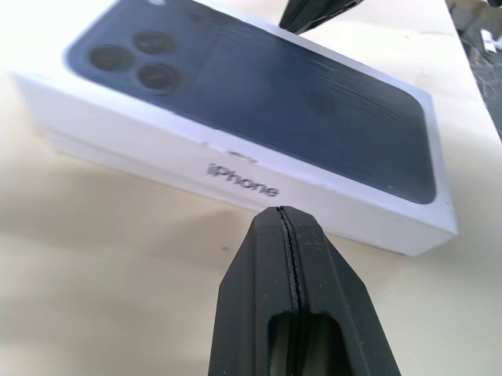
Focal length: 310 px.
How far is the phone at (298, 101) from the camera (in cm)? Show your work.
Real size ≈ 15.0 cm
Edges: (97, 23), (429, 152)
Apparent size = √((429 - 97)² + (152 - 23)²) = 356 px
Distance from the camera = focal length · real size / apparent size = 310 · 15.0 / 356 = 13.1 cm
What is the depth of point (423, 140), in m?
0.143
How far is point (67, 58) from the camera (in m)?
0.103
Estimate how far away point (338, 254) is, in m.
0.072
